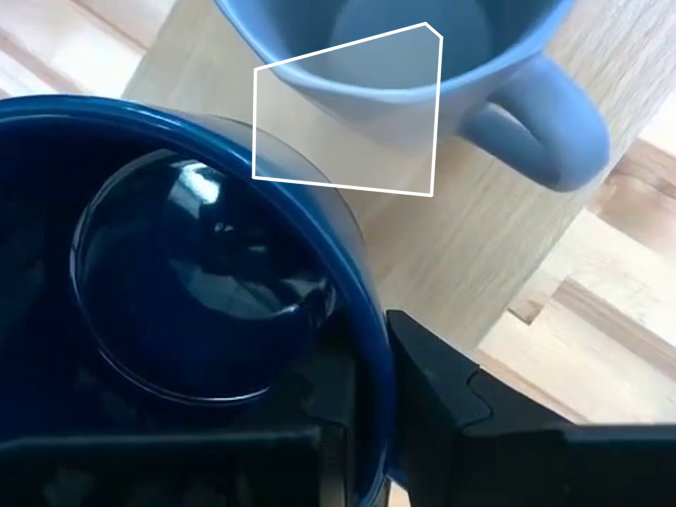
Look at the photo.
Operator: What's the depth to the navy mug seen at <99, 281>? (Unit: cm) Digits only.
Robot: 15.1
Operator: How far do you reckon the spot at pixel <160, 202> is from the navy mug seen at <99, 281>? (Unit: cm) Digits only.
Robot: 3.4
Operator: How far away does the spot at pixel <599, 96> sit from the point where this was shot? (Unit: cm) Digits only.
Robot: 17.8
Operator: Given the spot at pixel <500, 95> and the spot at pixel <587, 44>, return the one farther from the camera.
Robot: spot at pixel <587, 44>
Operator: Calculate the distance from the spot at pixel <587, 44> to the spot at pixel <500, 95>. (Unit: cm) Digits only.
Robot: 10.4
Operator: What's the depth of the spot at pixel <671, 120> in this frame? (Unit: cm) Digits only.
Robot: 30.2
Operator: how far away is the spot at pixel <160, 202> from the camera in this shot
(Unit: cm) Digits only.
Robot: 14.5
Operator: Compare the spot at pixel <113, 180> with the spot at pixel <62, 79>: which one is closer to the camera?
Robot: spot at pixel <113, 180>
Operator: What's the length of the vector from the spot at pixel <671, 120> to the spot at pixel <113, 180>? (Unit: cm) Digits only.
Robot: 33.9
